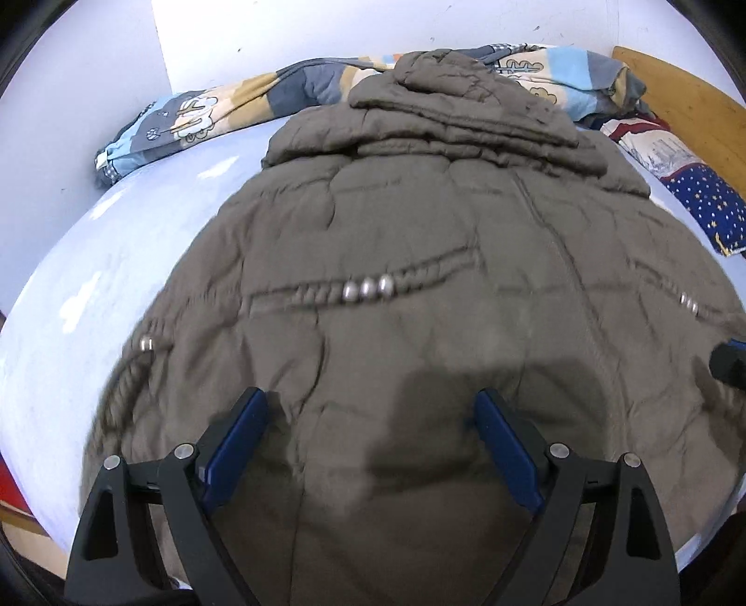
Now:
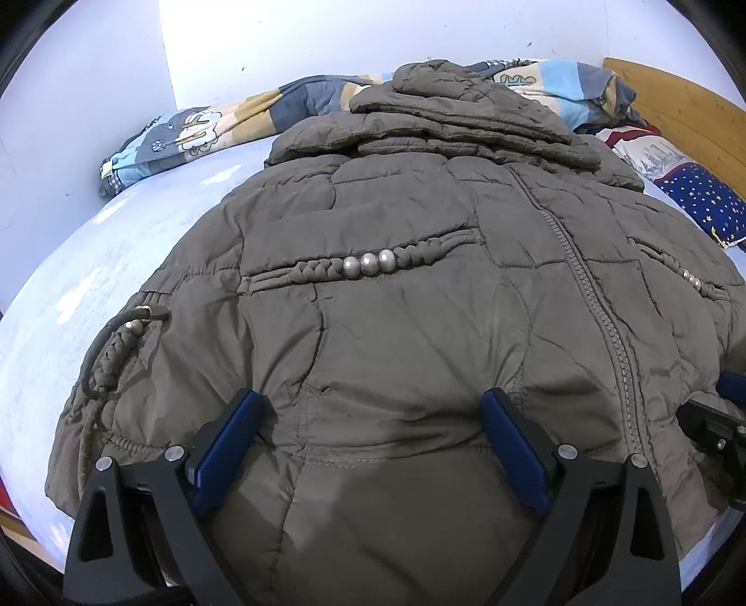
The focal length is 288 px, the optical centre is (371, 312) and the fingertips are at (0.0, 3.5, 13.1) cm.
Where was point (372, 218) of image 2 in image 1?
[371, 240]
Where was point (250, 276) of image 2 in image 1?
[250, 297]
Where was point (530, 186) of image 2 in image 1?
[533, 197]
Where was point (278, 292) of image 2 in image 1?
[279, 315]
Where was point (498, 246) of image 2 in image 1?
[497, 269]
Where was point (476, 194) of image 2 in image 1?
[477, 209]
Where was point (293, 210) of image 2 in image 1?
[291, 225]
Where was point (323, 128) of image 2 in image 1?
[321, 127]
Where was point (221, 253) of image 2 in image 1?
[221, 277]
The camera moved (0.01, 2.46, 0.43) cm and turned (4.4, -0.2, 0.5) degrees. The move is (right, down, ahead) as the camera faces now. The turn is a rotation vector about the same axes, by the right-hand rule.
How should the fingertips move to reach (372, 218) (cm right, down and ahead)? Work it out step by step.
Same point in image 1: (371, 240)
Lens distortion: small
Without the rotation = (371, 240) rotated by (-4.4, 0.2, -0.5) degrees = (371, 263)
Parallax in y = 263 - 218 = 45 px
Pixels from centre = 263 - 312 = -49 px
Depth = (focal length * move down - pixels from centre * move ahead) / parallax = (288 * 2.46 - (-49) * 0.43) / 45 = (708.48 - (-21.07)) / 45 = 729.55 / 45 = 16.2 cm
Right of the camera ~ 0.0 cm
Down from the camera ~ -5.5 cm
From the fingertips = (right, down, depth) - fingertips = (0.0, -5.5, 16.2) - (0.0, 3.5, 13.1) = (0.0, -9.0, 3.1) cm
Between the fingers? no
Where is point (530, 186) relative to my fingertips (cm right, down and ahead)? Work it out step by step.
Same point in image 1: (533, 197)
Lens distortion: too large to triangulate
Depth by eye ~ 19.3 cm
Right of the camera ~ 13.0 cm
Down from the camera ~ -10.3 cm
From the fingertips = (right, down, depth) - fingertips = (13.0, -10.3, 19.3) - (0.0, 3.5, 13.1) = (13.0, -13.8, 6.2) cm
Between the fingers? no
